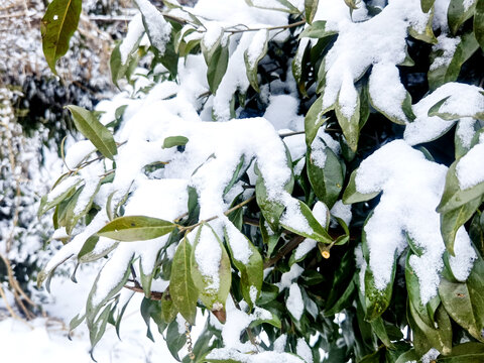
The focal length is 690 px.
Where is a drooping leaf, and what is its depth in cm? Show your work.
Position in the image: (209, 281)
Edge pixels: (205, 225), (217, 311)
Span in pixels = sqrt((217 - 205)^2 + (311 - 225)^2) = 87 px
Physical span: about 8.5 cm
Distance = focal length * physical span / span in pixels = 690 * 8.5 / 87 = 67.4 cm
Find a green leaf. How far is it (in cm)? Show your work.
Position in the image: (184, 282)
Edge pixels: (182, 240), (187, 321)
Span in pixels = sqrt((187 - 182)^2 + (321 - 240)^2) = 81 px
Physical span: about 8.2 cm
Distance = focal length * physical span / span in pixels = 690 * 8.2 / 81 = 69.9 cm
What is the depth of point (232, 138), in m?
0.798
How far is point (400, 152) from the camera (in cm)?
74.0
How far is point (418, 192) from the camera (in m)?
0.701
